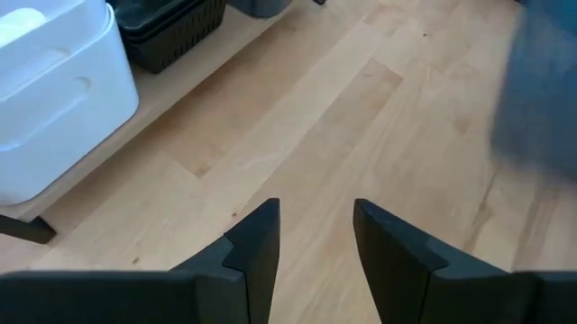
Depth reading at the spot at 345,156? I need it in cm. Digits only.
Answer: 29.8
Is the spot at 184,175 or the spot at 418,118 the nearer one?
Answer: spot at 184,175
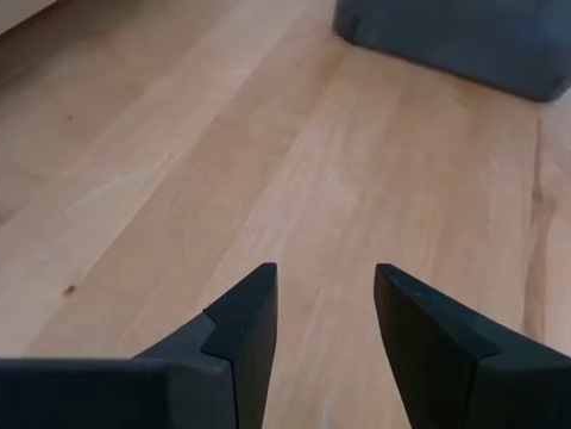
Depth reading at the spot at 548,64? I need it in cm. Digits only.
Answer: 25.2
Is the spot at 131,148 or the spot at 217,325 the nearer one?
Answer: spot at 217,325
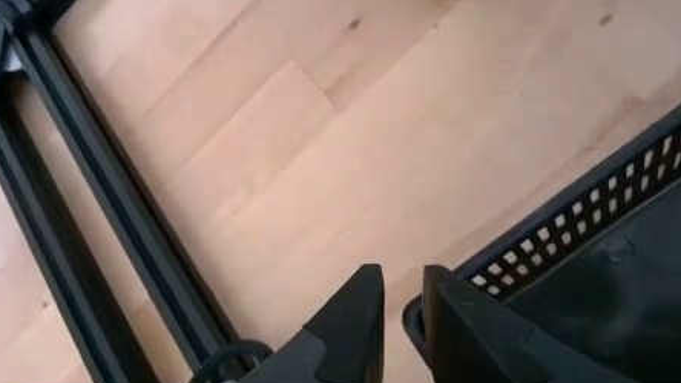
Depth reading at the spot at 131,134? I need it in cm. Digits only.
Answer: 30.5
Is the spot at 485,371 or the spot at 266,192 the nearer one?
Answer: spot at 485,371
